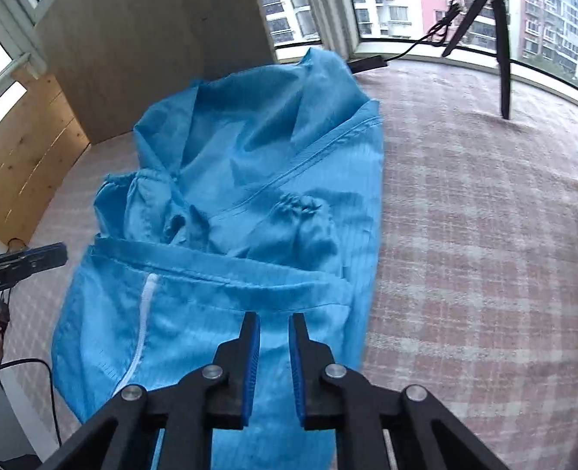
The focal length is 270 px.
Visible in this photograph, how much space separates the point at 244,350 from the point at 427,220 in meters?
0.278

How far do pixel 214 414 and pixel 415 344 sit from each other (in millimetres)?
228

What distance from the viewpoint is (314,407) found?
0.064 meters

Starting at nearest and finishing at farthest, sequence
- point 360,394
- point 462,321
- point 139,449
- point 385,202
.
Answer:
point 139,449 < point 360,394 < point 462,321 < point 385,202

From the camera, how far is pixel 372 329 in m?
0.245

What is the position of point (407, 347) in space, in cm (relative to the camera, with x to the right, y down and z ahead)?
(11.8, 10.7, 22.6)

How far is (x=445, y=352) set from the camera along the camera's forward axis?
0.694 ft

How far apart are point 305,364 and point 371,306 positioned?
0.194 m

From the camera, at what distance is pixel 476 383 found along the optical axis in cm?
18.4

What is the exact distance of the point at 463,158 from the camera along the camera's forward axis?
0.321 metres

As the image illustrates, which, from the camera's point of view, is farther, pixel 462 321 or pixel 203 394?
pixel 462 321

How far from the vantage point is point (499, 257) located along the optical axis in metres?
0.240

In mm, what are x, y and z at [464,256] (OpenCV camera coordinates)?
(199, 21, 255)

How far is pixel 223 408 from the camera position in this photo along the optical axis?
62mm

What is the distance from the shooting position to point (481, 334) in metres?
0.208

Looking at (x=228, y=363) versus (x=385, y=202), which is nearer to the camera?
(x=228, y=363)

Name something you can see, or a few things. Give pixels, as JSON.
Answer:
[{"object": "cable", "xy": [51, 384]}, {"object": "wooden panel", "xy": [26, 152]}]

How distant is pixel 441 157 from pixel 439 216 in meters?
0.109
